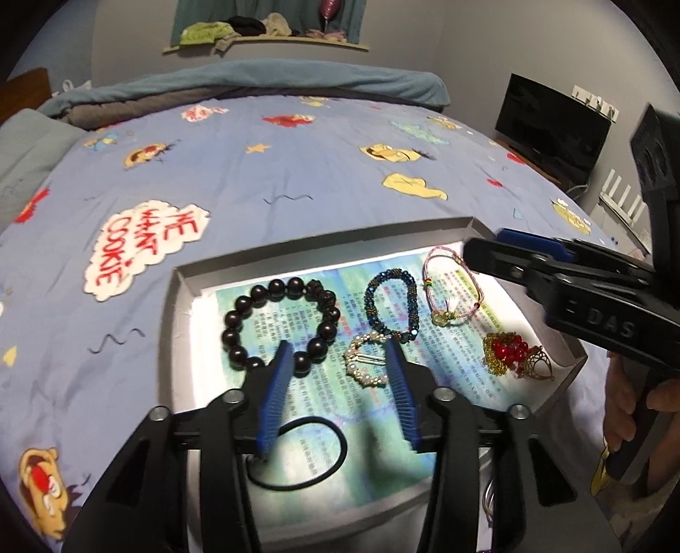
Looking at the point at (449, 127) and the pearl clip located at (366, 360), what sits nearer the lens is the pearl clip located at (366, 360).
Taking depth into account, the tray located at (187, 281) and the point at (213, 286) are 2 cm apart.
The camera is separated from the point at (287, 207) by 28 cm.
